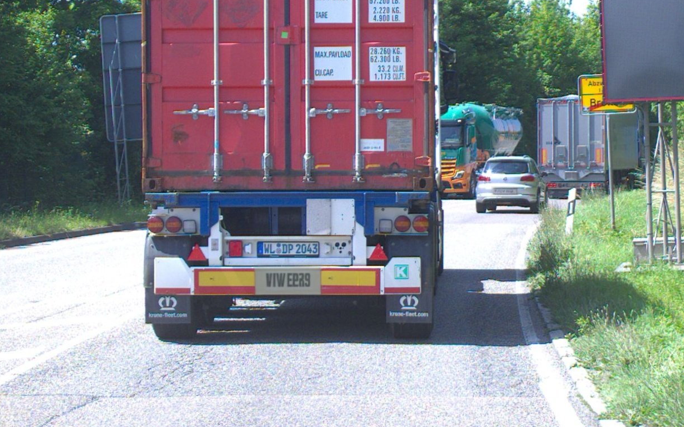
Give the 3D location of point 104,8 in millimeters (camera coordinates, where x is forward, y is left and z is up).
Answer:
(57392, 7076, 6091)

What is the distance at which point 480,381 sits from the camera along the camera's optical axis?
13.5 meters

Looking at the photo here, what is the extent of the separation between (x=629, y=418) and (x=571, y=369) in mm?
3135

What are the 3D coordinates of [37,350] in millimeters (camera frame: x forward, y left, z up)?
(15417, 2429, -1093)

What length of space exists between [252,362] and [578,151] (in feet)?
191

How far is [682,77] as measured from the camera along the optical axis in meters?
23.8

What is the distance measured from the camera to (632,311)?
16.8 m

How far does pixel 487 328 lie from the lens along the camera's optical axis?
17746mm

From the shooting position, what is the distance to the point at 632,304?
1726 cm

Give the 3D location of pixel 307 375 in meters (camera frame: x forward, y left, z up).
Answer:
(13.79, 0.25, -1.15)

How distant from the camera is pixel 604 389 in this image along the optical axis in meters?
12.8

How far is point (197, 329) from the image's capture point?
15.7 meters

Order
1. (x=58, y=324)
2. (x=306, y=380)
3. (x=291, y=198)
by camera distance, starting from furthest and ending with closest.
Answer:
(x=291, y=198), (x=58, y=324), (x=306, y=380)

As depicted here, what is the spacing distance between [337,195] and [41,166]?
29.0 meters

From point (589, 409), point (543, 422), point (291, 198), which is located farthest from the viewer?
point (291, 198)

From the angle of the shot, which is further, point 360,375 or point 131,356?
point 131,356

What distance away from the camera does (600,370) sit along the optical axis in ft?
45.3

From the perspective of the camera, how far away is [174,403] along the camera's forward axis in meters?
12.3

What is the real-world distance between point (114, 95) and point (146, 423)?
4551cm

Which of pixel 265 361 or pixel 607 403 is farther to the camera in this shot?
pixel 265 361

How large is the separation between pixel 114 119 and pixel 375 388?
43.7 metres

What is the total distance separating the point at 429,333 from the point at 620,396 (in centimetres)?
343

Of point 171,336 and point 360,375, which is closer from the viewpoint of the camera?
point 360,375
